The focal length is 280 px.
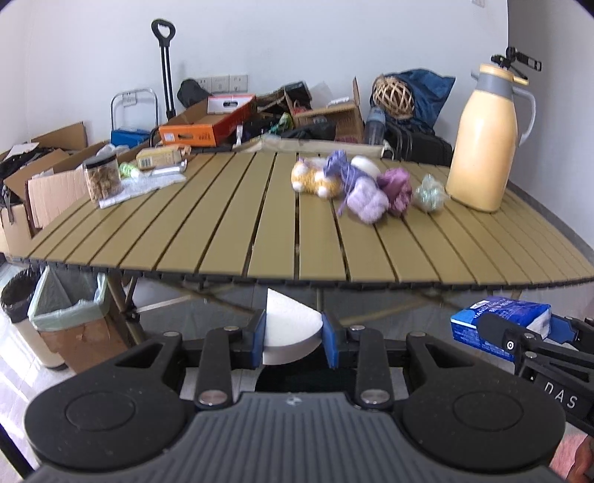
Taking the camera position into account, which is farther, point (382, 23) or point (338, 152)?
point (382, 23)

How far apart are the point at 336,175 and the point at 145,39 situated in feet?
4.424

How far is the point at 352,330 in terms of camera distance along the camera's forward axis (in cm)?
10.4

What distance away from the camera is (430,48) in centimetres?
98.9

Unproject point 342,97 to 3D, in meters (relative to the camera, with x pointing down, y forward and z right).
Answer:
(-0.712, 1.166, 0.221)

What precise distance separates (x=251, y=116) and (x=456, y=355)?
3.516 ft

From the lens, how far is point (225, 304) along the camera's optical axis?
44.8cm

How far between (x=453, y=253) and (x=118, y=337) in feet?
2.314

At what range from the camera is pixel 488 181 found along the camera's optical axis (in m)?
0.465

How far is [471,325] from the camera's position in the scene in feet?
0.554

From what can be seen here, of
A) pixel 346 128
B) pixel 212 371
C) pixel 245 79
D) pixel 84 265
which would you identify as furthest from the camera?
pixel 245 79

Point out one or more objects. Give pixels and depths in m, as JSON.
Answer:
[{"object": "slatted olive table", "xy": [230, 223], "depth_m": 0.424}, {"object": "white foam wedge", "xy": [287, 327], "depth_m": 0.135}]

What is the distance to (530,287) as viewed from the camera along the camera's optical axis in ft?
1.011

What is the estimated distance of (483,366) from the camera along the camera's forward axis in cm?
6.3

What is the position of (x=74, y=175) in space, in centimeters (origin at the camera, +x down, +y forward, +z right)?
(-25.2, 71.3, -77.2)

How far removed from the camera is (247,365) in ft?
0.312

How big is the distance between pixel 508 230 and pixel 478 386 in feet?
1.815

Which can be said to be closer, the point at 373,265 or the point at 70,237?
the point at 373,265
